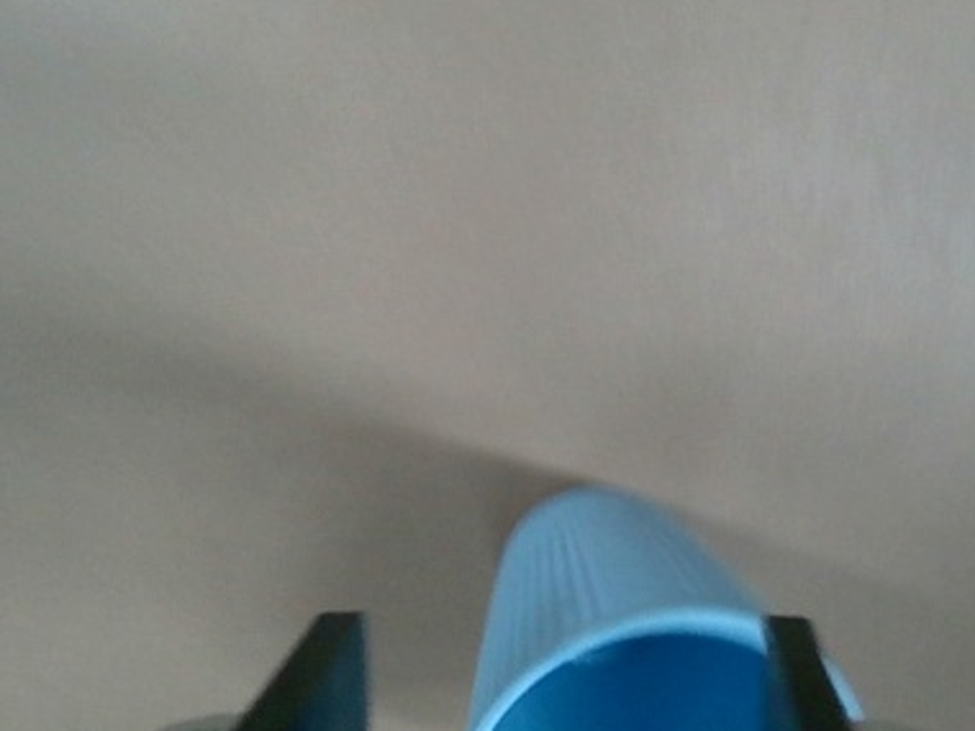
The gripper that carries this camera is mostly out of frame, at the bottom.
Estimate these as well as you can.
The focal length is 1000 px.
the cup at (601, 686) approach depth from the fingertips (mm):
100
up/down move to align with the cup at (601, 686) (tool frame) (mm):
44 down
